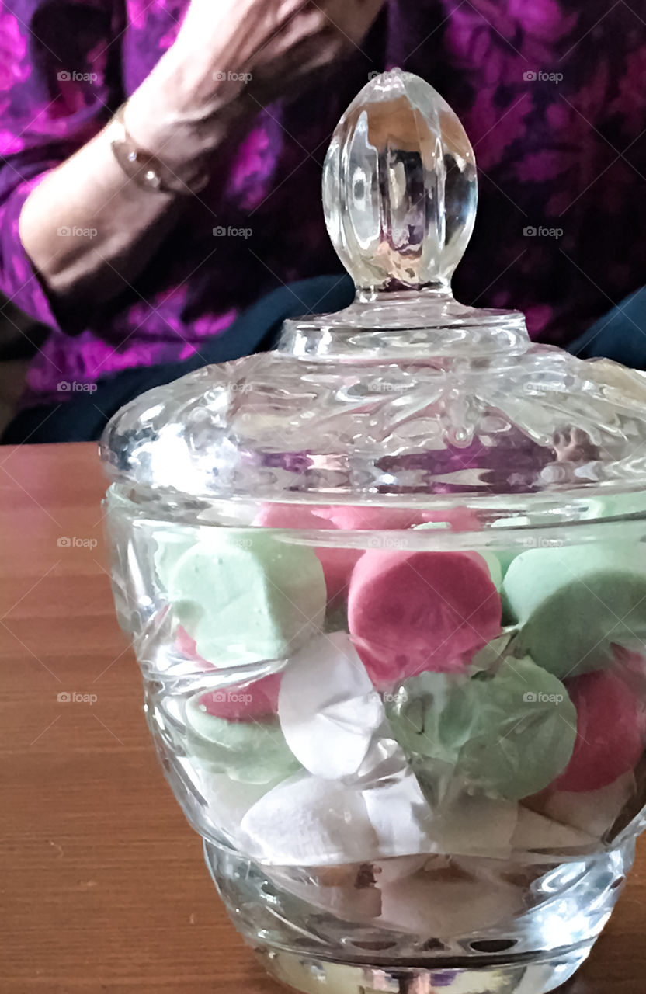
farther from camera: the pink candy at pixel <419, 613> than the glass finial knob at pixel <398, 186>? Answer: No
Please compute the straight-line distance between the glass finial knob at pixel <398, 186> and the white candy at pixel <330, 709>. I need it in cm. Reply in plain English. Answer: About 8.9 cm.
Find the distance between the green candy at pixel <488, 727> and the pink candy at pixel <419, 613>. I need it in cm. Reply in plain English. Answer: It comes to 2.1 cm.
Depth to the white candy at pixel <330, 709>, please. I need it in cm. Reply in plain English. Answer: It's 21.1 cm away.
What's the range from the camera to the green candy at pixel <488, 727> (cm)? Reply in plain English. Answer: 20.9 cm, roughly.
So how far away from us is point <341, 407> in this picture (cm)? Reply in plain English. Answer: Roughly 21.8 cm from the viewpoint.
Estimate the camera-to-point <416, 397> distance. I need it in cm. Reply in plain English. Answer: Maybe 21.9 cm.
